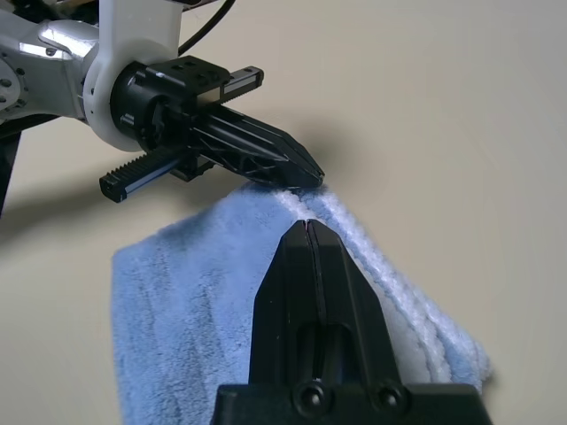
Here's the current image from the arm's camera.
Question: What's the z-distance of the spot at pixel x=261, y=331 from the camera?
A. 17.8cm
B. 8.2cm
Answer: B

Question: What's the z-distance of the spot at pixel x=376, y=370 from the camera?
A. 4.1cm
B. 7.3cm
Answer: B

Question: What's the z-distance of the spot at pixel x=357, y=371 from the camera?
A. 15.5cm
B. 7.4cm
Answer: B

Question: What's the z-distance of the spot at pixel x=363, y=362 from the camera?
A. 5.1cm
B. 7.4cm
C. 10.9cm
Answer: B

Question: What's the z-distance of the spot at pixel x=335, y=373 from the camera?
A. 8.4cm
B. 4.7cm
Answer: A

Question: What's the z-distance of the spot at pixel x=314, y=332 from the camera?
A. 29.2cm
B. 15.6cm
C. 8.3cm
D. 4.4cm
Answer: C

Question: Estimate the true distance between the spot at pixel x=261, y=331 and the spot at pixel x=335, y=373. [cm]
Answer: 2.1cm

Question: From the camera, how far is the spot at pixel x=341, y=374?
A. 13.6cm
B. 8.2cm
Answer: B

